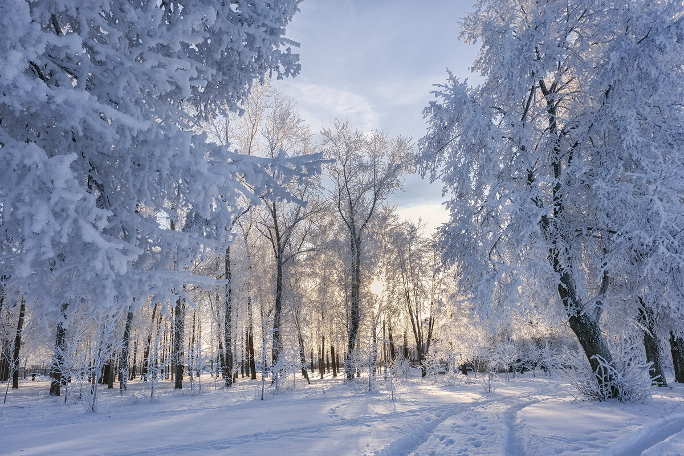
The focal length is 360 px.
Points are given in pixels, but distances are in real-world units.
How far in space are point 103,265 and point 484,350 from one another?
591 inches

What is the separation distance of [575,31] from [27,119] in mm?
10496

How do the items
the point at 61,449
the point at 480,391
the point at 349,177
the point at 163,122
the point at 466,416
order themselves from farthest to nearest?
the point at 349,177 > the point at 480,391 > the point at 466,416 > the point at 61,449 > the point at 163,122

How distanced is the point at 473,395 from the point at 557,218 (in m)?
7.00

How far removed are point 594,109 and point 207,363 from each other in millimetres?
16916

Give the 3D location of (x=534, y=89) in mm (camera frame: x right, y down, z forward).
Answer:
(4836, -3474, 9023)

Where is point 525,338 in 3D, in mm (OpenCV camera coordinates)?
(15602, 9410, 30469)

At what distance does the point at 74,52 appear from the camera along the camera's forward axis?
2.71 m

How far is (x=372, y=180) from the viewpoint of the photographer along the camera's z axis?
1817 cm

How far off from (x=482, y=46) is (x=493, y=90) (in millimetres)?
1239

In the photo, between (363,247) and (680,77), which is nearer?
(680,77)

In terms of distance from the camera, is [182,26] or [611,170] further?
[611,170]

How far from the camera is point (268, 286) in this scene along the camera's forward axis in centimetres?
2230

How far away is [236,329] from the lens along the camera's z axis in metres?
25.0

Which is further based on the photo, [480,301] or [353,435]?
[480,301]

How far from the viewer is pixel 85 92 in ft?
8.20

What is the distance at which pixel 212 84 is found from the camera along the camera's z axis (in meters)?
5.21

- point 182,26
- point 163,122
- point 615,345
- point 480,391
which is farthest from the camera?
point 480,391

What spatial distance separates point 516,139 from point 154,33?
26.1 feet

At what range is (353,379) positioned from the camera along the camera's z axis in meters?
15.7

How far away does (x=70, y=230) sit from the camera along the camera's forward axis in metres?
2.48

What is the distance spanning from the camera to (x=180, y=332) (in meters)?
17.1

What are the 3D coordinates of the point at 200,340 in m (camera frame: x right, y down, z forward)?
(-6.69, 5.34, 17.03)
